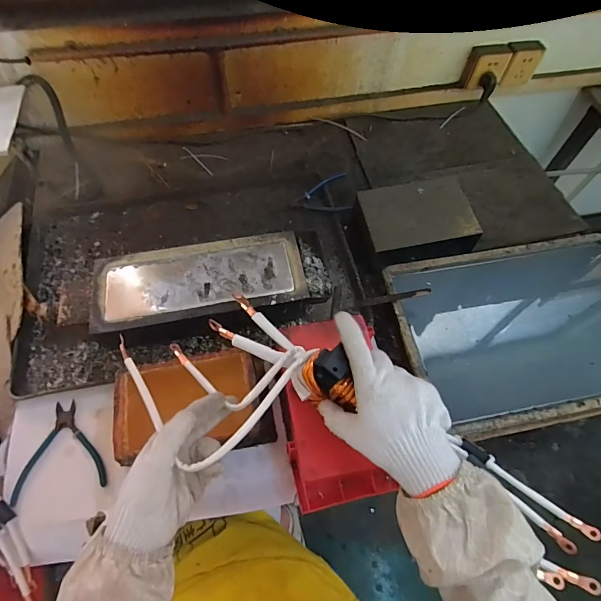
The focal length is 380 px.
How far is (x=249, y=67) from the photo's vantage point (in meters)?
0.851

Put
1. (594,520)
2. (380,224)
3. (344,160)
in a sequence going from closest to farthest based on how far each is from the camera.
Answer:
(380,224), (344,160), (594,520)

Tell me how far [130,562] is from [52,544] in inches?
12.49

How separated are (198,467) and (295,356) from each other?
155 millimetres

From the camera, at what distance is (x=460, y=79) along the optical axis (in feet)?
3.186

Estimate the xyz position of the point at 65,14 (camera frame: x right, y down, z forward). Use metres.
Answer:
(-0.459, -0.559, 0.743)

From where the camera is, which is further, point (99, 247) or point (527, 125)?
point (527, 125)

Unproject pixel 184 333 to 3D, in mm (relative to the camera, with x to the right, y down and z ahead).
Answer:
(-204, 58, 664)

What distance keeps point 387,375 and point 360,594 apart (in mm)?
1167

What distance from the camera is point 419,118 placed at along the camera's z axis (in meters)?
0.992

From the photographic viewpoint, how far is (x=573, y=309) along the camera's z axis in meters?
0.689

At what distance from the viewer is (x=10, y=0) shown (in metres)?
0.688

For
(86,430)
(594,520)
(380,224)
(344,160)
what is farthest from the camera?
(594,520)

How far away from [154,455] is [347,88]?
3.020 ft

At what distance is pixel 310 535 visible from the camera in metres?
1.265

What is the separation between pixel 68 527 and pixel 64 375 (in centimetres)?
22.5

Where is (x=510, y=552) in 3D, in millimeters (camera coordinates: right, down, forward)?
(164, 197, 297)

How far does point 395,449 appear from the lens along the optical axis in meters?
0.336

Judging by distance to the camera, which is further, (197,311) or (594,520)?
(594,520)

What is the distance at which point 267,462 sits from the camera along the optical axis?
0.570m

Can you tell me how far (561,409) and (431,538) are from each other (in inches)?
14.23

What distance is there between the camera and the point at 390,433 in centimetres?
34.1

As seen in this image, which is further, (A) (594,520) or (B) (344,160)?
(A) (594,520)
